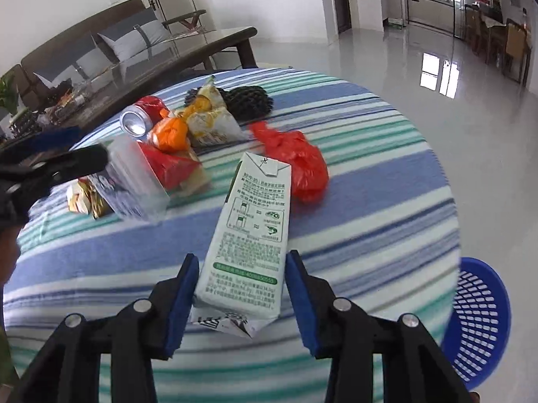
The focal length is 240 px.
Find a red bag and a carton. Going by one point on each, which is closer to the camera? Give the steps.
Red bag: at (294, 158), depth ≈ 19.6 cm
Carton: at (253, 233), depth ≈ 12.9 cm
Compare the depths: 12.9 < 19.6
Closer: carton
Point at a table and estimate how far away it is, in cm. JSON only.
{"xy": [375, 187], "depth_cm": 19.3}
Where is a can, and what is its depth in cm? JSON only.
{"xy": [135, 122], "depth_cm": 34.0}
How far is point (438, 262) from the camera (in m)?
0.131
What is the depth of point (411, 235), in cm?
15.4
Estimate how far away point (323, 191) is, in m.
0.205
